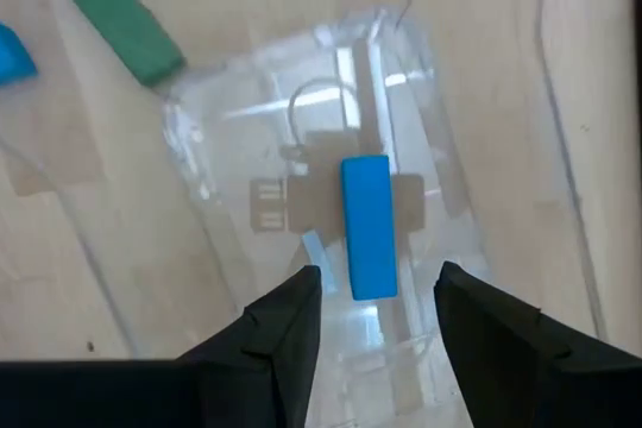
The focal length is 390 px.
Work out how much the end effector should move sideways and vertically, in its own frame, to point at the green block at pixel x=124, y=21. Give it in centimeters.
The gripper should go 11.7 centimeters left and 7.8 centimeters up.
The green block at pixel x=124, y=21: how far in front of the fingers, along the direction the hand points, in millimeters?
Looks like 108 millimeters.
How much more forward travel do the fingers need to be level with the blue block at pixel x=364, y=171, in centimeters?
I'd say 9.1 centimeters.
